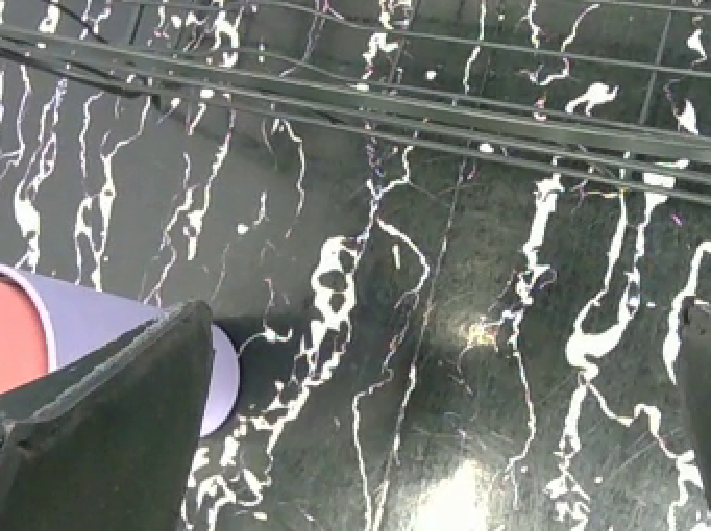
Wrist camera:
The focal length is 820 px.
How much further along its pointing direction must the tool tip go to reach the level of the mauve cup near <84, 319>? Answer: About 9.1 centimetres.
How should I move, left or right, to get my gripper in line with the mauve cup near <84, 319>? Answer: Left.
